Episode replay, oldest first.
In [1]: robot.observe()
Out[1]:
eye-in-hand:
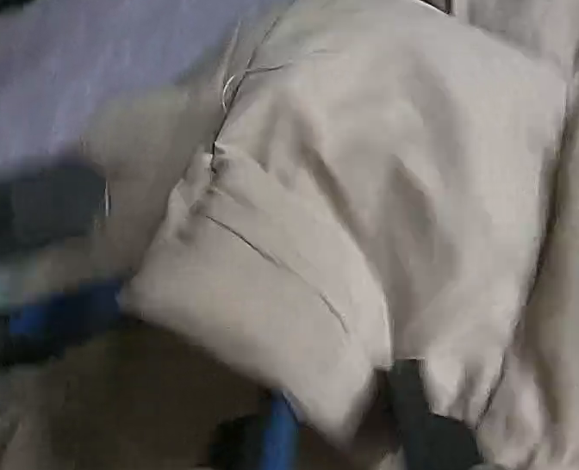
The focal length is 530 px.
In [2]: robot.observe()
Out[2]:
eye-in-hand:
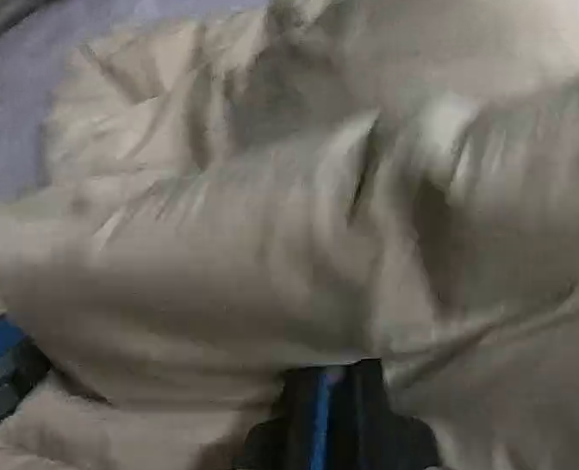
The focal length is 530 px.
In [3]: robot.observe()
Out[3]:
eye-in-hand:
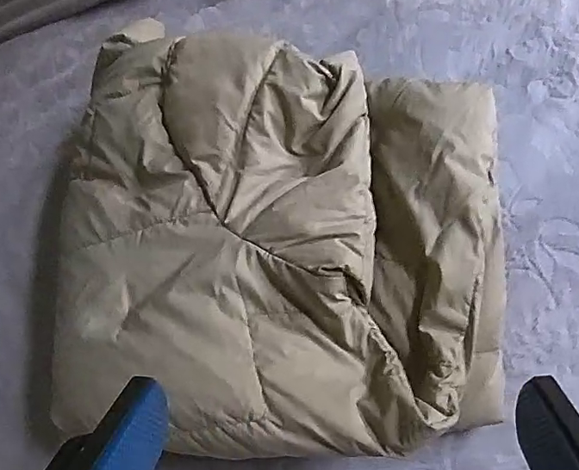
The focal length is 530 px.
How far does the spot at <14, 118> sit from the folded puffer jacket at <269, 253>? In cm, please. ~43.1 cm
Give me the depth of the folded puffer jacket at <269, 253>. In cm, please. The camera is 28.5 cm from the folded puffer jacket at <269, 253>.
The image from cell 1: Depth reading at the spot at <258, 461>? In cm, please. 8.9 cm or so.
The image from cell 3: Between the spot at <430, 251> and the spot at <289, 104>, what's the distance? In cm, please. It's about 12.8 cm.
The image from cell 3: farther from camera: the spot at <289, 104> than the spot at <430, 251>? yes
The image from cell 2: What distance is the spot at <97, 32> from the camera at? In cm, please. It's roughly 35.1 cm from the lens.
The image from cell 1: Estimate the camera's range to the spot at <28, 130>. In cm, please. 37.3 cm, roughly.
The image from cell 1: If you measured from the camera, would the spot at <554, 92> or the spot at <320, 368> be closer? Should be the spot at <320, 368>.
